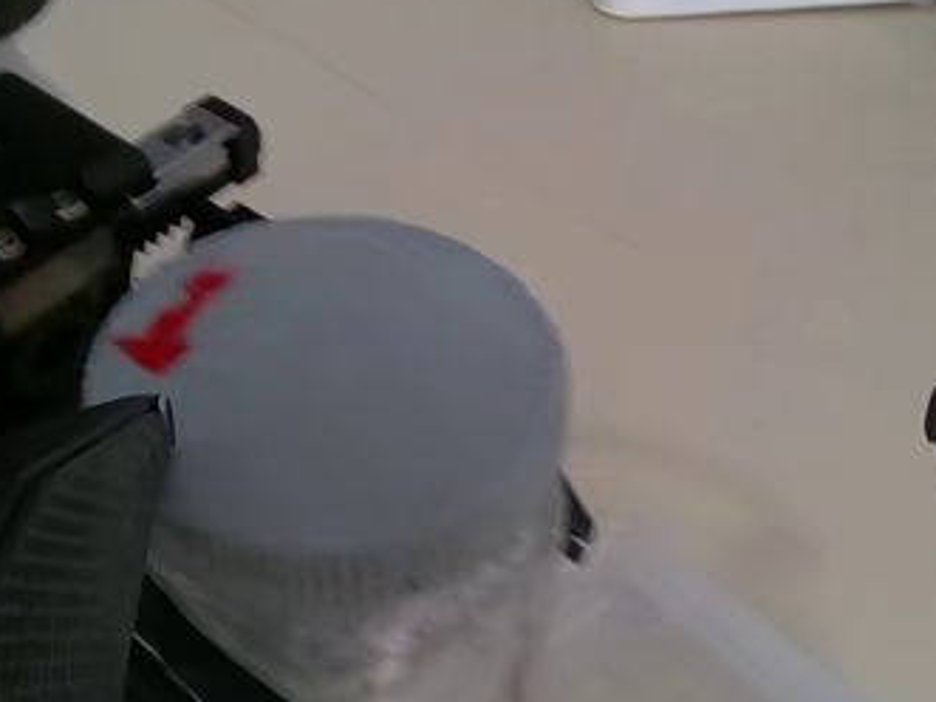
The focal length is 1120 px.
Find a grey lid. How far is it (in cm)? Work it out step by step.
Position in the image: (363, 389)
Endpoints: (86, 393), (564, 393)
Size in the image = 564 - 86 = 478 px
True size: about 5.1 cm
Depth = focal length * true size / size in the image = 1120 * 5.1 / 478 = 11.9 cm
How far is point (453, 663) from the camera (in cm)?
11.8
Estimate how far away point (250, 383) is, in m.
0.12
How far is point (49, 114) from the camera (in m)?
0.15
